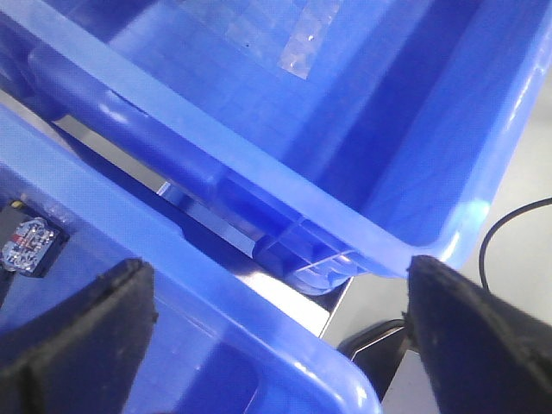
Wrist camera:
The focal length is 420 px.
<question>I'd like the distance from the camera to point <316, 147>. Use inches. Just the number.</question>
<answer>15.1</answer>
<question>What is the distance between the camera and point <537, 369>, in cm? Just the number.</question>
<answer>6.5</answer>
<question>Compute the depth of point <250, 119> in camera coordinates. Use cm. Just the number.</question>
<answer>37.8</answer>
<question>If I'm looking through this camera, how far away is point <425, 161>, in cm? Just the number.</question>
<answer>29.1</answer>
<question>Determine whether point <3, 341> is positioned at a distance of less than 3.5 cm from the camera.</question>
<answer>Nope.</answer>
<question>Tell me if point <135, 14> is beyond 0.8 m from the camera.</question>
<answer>Nope.</answer>
